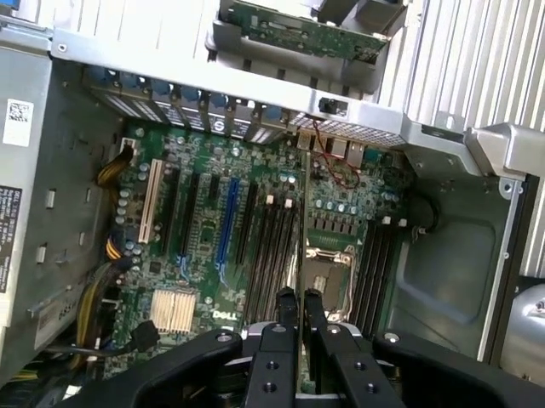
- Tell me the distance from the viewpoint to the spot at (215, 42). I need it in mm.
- The camera is 356 mm from the spot at (215, 42).
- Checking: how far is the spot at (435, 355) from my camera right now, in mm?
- I'd estimate 92 mm.
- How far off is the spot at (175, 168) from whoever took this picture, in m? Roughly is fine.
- I'd estimate 0.34 m.
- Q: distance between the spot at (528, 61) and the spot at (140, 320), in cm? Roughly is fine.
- My estimate is 56 cm.
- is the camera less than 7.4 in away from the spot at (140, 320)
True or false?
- false
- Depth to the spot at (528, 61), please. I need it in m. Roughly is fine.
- I'd estimate 0.42 m.
